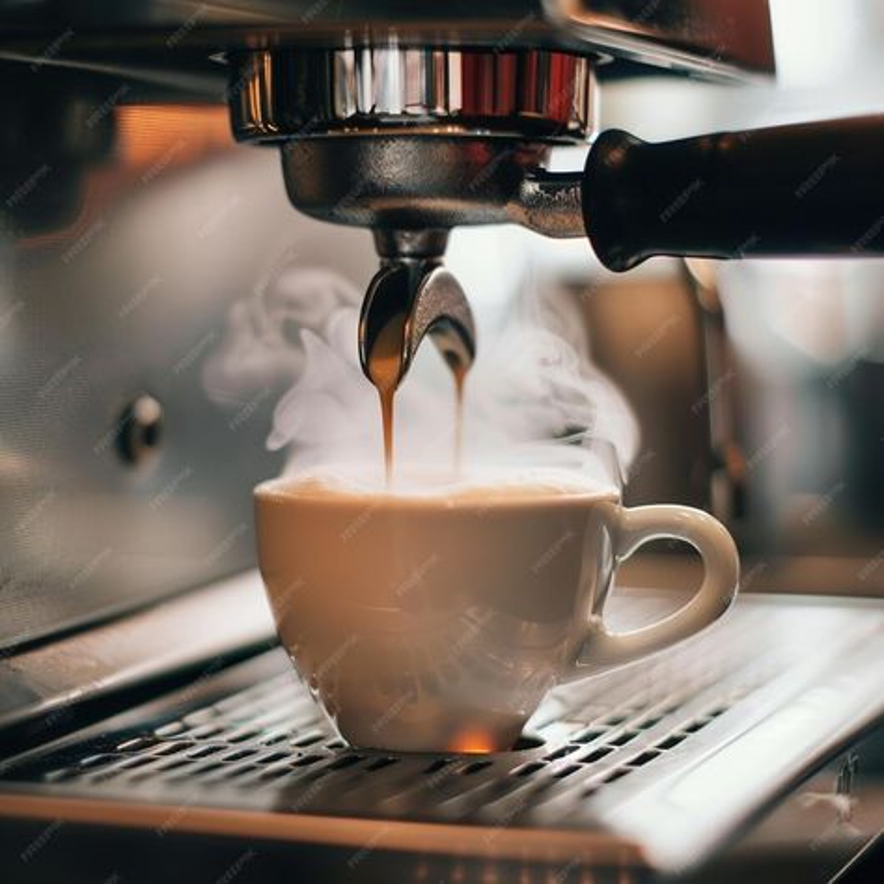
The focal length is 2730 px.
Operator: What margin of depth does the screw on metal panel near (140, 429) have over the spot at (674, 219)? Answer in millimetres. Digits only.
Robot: 107
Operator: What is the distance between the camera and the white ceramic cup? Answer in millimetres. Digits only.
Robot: 561
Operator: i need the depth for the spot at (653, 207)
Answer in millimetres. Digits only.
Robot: 538
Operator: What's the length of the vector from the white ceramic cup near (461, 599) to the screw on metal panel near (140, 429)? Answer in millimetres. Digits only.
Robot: 116
